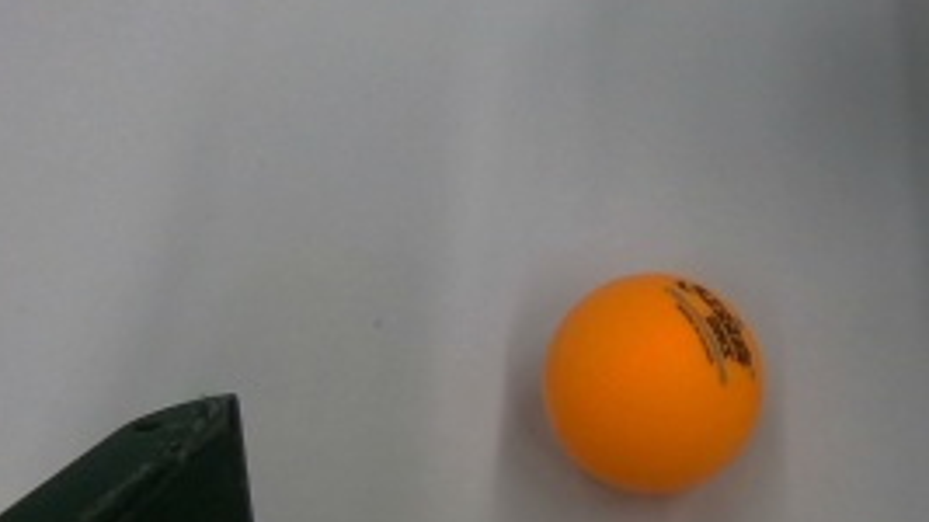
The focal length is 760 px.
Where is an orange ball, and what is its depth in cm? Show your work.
Pixel: (652, 370)
Endpoints: (544, 384), (760, 384)
Size in pixels = 760 - 544 = 216 px
Physical size ~ 3.7 cm
Distance from the camera = focal length * physical size / size in pixels = 760 * 3.7 / 216 = 13.0 cm
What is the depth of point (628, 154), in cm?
18.4
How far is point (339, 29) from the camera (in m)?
0.203
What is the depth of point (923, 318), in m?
0.165
